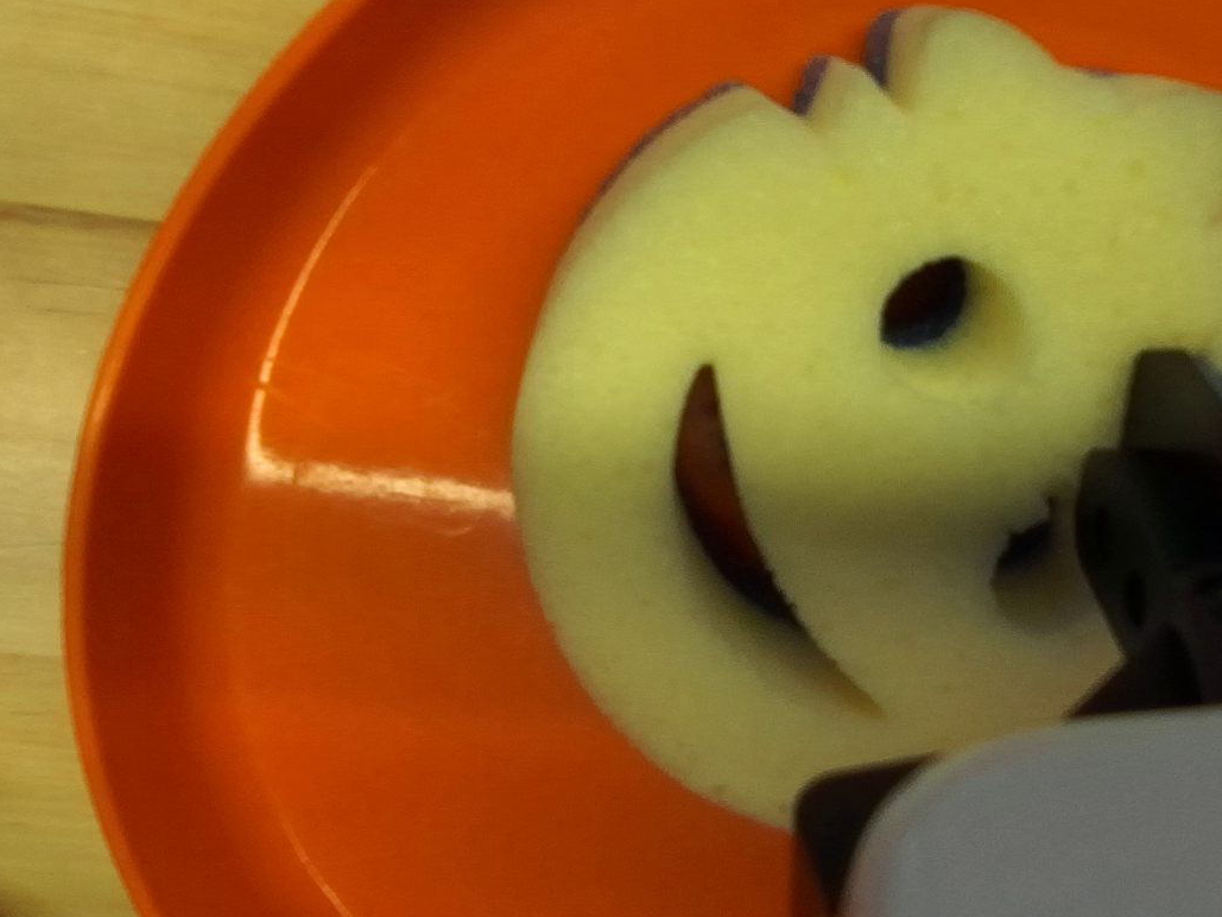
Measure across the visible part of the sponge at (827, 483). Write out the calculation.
Physical span ≈ 10.3 cm
Opposite edges: (677, 778), (1047, 54)
Span in pixels = √((1047 − 677)² + (778 − 54)²) = 813 px
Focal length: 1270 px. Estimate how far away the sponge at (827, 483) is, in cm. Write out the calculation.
Distance = focal length × physical span / span in pixels = 1270 × 10.3 / 813 = 16.1 cm
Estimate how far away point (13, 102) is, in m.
0.171
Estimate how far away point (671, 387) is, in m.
0.160
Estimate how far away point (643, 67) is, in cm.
17.1
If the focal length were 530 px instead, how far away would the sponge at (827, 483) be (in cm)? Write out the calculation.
Distance = focal length × physical span / span in pixels = 530 × 10.3 / 813 = 6.7 cm
